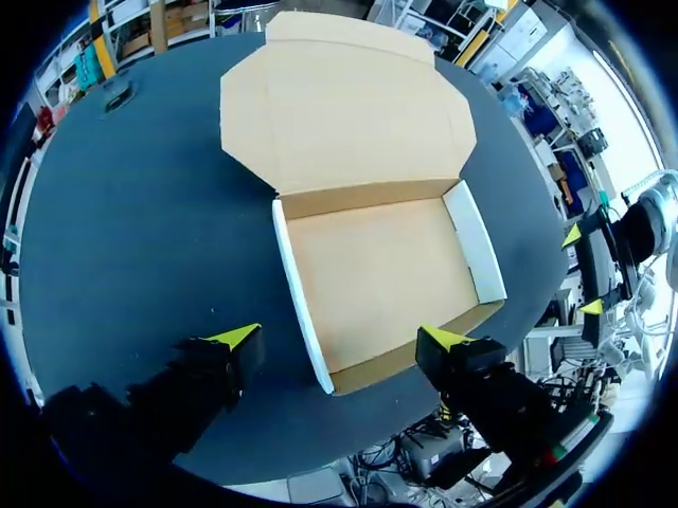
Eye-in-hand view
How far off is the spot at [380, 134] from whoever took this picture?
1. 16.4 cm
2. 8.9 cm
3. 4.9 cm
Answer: 1
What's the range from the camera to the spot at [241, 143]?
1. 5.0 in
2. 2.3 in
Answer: 1
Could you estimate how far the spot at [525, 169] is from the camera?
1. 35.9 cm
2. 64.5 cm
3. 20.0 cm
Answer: 1
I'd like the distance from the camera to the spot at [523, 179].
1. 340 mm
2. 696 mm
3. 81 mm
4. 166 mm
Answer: 1
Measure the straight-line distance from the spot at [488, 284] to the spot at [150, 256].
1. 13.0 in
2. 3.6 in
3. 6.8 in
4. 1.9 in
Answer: 1
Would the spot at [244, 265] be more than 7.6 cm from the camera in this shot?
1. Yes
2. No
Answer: 1
